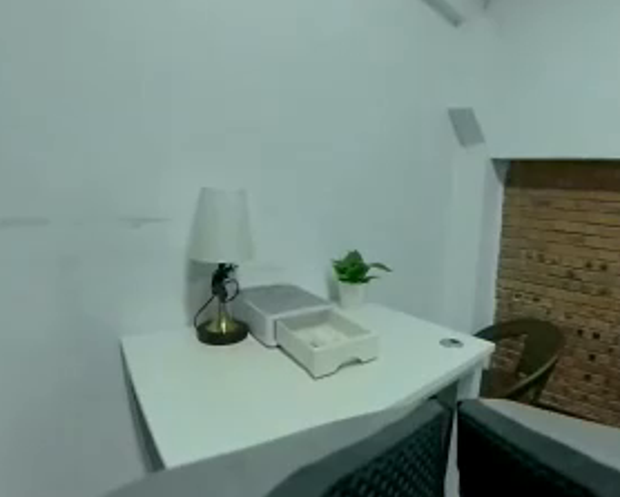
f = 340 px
**Question:** Need depth of the spot at x=592, y=353 from the camera.
**Answer:** 122.4 cm

**Question:** The spot at x=139, y=255 — depth?
**Answer:** 91.8 cm

**Question:** From this vantage point, how far off is the spot at x=413, y=215?
**Answer:** 149.1 cm

**Question:** How much distance separates the camera from the spot at x=429, y=306?
**Answer:** 165.2 cm

**Question:** Using depth, how far is the spot at x=139, y=255 from the spot at x=592, y=353?
**Answer:** 189.2 cm

